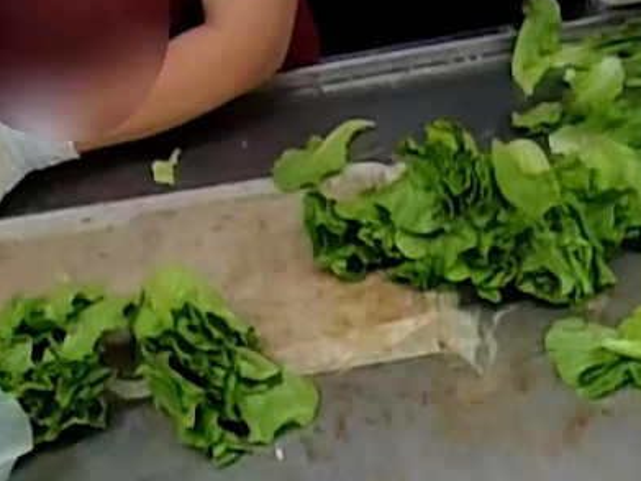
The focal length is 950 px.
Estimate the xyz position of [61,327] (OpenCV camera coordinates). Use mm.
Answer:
(-180, 61, 667)

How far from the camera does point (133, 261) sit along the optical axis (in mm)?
835

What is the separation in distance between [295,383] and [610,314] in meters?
0.241

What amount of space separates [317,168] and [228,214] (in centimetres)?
9.4

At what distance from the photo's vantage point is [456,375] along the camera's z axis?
68.0 centimetres

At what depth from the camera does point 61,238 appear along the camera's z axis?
86.5 centimetres

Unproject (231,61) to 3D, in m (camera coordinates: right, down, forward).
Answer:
(-0.082, -0.166, 0.894)

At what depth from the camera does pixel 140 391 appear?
70.4 centimetres

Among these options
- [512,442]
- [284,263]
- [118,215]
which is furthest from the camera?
[118,215]

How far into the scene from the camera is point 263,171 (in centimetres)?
90.3

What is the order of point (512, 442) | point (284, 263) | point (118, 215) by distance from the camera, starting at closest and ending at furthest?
1. point (512, 442)
2. point (284, 263)
3. point (118, 215)

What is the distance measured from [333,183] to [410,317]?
0.193 meters

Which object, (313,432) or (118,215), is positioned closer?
(313,432)

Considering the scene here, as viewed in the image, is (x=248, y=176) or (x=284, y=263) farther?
(x=248, y=176)

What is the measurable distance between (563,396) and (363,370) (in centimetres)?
14.5

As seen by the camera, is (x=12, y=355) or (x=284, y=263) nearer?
(x=12, y=355)

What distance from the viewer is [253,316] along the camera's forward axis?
0.753m

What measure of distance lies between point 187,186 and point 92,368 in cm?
28.4

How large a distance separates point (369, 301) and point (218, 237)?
164 millimetres

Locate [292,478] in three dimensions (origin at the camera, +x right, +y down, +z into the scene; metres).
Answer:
(-0.018, 0.158, 0.627)

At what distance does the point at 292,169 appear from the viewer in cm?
89.4

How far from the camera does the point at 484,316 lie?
0.721 m

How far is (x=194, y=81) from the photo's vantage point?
2.923 ft
